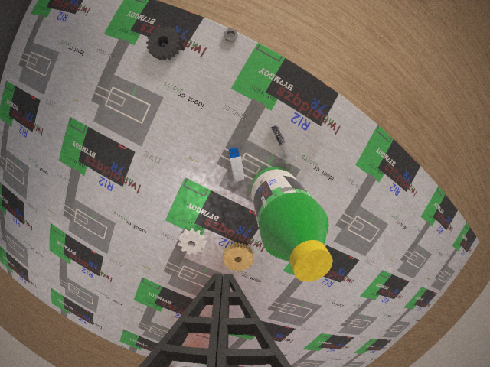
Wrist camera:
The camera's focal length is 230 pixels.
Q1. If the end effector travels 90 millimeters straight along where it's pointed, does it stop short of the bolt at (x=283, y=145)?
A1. yes

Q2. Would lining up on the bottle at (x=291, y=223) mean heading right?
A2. yes

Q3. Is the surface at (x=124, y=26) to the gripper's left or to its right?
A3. left

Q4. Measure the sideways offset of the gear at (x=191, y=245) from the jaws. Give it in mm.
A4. left: 65 millimeters

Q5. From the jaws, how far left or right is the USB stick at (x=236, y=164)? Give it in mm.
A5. right: 4 millimeters

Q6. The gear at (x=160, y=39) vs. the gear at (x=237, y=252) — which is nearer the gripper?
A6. the gear at (x=237, y=252)

